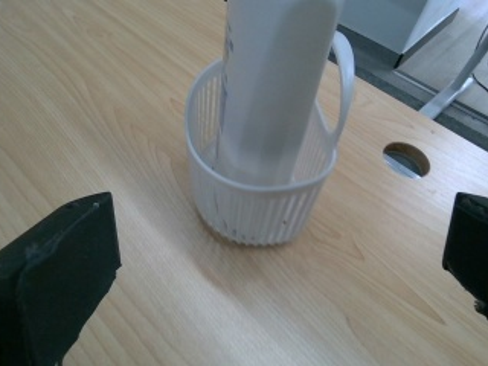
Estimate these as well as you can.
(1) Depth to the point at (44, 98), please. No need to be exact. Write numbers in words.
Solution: Fourteen inches.
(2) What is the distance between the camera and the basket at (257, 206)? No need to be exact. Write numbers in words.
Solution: Nine inches.
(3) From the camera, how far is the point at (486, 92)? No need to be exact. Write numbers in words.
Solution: Fifty-seven inches.
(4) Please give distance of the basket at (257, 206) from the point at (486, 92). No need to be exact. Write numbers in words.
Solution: Sixty-seven inches.
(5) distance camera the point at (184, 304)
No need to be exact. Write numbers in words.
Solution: Nine inches.
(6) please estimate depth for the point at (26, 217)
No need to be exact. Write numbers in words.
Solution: Eleven inches.
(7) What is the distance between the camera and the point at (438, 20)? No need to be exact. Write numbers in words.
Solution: Sixty-four inches.
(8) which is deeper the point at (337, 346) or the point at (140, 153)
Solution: The point at (140, 153).
